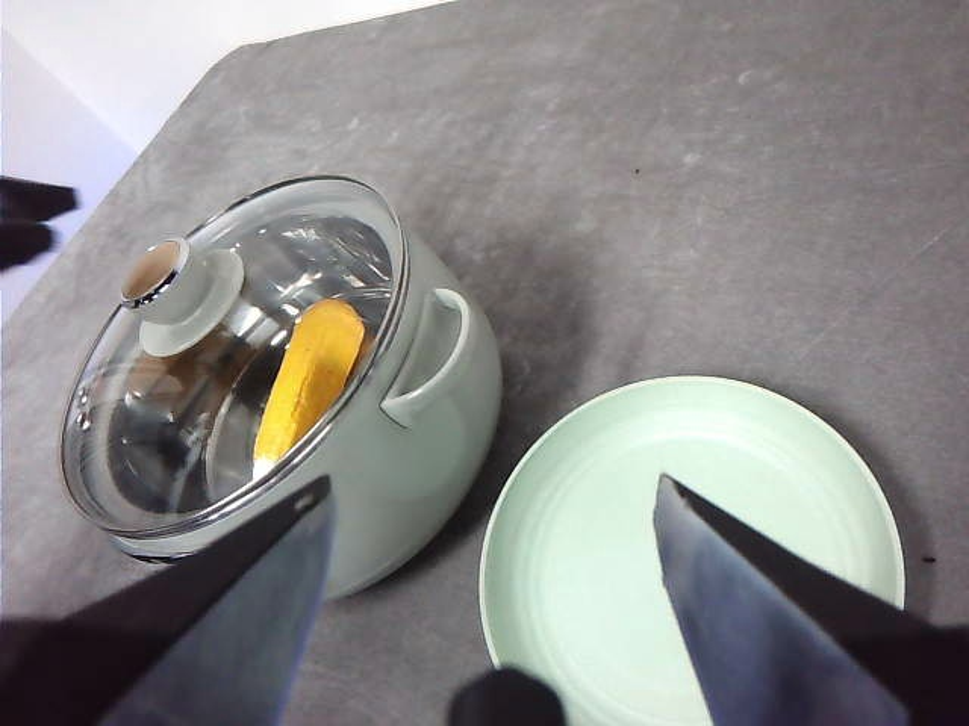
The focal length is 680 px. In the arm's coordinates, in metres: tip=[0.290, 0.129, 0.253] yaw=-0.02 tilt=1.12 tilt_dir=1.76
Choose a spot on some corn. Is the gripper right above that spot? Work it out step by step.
Corn: at (312, 377)
Going straight down, the gripper lands: below the image
Offset right in the image ≈ -0.189 m
Offset up in the image ≈ 0.204 m
Image right, in the arm's axes = (cos(yaw), sin(yaw)) = (cos(-0.02), sin(-0.02)) = (1.000, -0.020)
Image up, in the arm's axes = (-sin(yaw), cos(yaw)) = (0.020, 1.000)
Move = offset right × image right + offset up × image up = -0.189 × (1.000, -0.020) + 0.204 × (0.020, 1.000) = (-0.185, 0.208) m
New position = tip + move = (0.290, 0.129) + (-0.185, 0.208) = (0.105, 0.337) m
Distance to move = √((-0.185)² + 0.208²) = 0.278 m
Lined up (within 0.02 m)? 0.278 ≥ 0.02, so no
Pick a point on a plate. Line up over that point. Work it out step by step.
Plate: at (606, 522)
Going straight down, the gripper lands: below the image
Offset right in the image ≈ -0.029 m
Offset up in the image ≈ 0.108 m
Image right, in the arm's axes = (cos(yaw), sin(yaw)) = (cos(-0.02), sin(-0.02)) = (1.000, -0.020)
Image up, in the arm's axes = (-sin(yaw), cos(yaw)) = (0.020, 1.000)
Move = offset right × image right + offset up × image up = -0.029 × (1.000, -0.020) + 0.108 × (0.020, 1.000) = (-0.027, 0.109) m
New position = tip + move = (0.290, 0.129) + (-0.027, 0.109) = (0.263, 0.238) m
Distance to move = √((-0.027)² + 0.109²) = 0.112 m
Lined up already (within 0.02 m)? 0.112 ≥ 0.02, so no
